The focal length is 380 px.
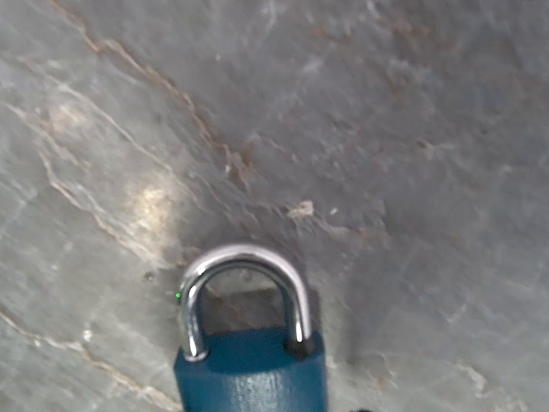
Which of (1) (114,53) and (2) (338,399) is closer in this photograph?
(1) (114,53)

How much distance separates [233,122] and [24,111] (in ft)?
0.144

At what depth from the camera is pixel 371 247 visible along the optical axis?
0.301 ft

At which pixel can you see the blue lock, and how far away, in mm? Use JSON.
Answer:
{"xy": [251, 402], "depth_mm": 89}

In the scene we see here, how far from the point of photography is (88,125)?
0.079 m

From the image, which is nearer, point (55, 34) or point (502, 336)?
point (55, 34)

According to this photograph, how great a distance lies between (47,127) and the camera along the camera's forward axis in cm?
7.9

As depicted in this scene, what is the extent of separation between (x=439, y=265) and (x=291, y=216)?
3.9cm

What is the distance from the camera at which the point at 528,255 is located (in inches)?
3.71

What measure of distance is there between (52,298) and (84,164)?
1.43 inches

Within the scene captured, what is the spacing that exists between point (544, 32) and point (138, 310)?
0.107 m

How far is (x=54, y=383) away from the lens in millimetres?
104

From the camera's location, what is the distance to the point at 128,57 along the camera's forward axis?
0.246 feet

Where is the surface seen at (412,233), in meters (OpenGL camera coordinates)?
(0.033, -0.006, -0.091)

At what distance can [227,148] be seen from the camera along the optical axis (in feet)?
0.270

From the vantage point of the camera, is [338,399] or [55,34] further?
[338,399]

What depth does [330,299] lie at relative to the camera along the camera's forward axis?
3.81 inches

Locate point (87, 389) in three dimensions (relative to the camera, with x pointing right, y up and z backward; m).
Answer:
(-0.054, -0.050, -0.105)
